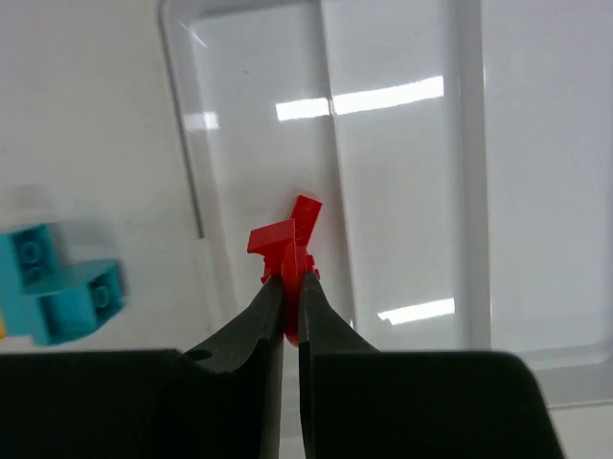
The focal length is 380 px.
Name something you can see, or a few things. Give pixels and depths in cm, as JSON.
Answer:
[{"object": "tray", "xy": [183, 125], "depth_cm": 23.7}]

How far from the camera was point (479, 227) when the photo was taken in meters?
0.243

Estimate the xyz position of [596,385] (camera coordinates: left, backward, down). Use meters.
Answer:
(-0.210, -0.273, 0.112)

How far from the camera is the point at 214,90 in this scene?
0.228 m

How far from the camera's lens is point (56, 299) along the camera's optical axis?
21.1 cm

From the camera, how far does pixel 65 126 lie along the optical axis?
0.240 metres

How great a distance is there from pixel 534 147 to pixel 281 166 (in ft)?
0.517

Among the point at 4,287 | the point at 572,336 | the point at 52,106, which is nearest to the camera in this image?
the point at 4,287

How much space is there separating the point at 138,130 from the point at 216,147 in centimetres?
5.3

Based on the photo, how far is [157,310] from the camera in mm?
269

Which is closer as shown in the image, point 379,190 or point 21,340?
point 379,190

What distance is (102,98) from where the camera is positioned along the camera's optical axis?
23.6cm

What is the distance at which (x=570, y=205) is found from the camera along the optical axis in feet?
0.785

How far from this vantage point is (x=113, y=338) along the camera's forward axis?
10.85 inches

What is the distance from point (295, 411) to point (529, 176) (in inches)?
9.39

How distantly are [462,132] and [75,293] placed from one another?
248mm

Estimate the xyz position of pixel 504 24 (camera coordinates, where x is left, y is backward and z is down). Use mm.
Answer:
(-113, -217, -121)

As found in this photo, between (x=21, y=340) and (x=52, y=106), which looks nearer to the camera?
(x=52, y=106)
